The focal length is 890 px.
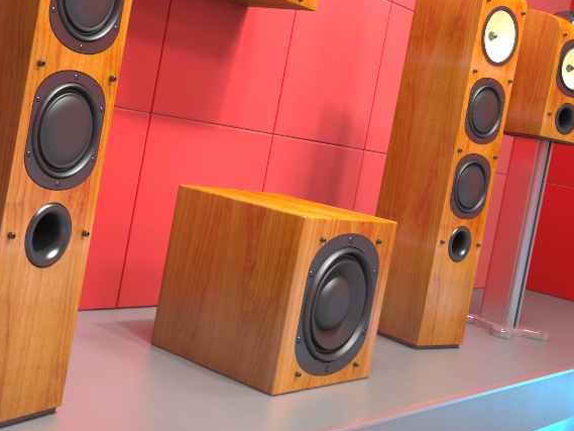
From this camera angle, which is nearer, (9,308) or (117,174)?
(9,308)

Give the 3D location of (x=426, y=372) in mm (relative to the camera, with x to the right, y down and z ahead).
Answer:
(336, 380, 2224)

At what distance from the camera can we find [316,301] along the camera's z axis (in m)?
1.83

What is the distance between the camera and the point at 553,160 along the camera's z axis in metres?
4.16

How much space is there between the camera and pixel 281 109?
261 centimetres

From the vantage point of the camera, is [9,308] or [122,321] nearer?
[9,308]

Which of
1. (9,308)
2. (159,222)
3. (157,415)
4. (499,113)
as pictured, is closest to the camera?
(9,308)

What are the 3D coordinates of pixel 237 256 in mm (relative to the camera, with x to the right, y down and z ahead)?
(-102, 84, 1844)

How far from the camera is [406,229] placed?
251 cm

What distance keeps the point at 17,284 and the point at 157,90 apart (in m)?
0.99

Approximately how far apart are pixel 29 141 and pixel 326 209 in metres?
0.89

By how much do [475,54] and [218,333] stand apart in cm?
107

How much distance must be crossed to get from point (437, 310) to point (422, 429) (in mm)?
605

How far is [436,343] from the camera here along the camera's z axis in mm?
2509

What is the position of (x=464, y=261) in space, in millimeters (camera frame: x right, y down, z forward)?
(491, 127, 2528)

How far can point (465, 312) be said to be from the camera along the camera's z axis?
2575 mm

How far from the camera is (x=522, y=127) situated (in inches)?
114

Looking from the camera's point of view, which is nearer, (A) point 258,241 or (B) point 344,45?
(A) point 258,241

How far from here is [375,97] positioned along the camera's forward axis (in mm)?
2997

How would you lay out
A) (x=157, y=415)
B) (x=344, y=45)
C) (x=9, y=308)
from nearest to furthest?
1. (x=9, y=308)
2. (x=157, y=415)
3. (x=344, y=45)

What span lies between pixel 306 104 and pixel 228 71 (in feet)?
1.24

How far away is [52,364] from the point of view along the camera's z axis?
1.42 metres

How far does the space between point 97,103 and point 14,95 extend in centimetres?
16
